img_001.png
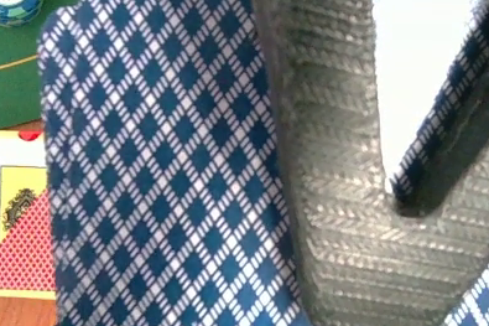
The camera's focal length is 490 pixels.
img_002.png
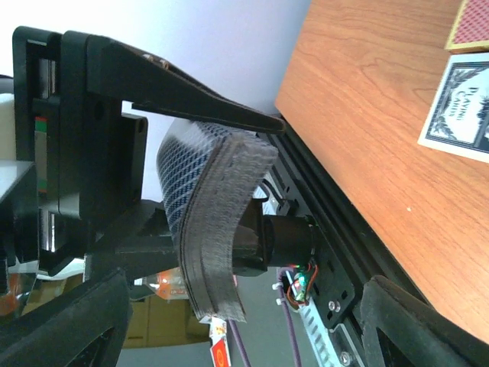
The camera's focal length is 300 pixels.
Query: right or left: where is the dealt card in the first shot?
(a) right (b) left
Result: b
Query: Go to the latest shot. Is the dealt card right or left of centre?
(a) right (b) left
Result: a
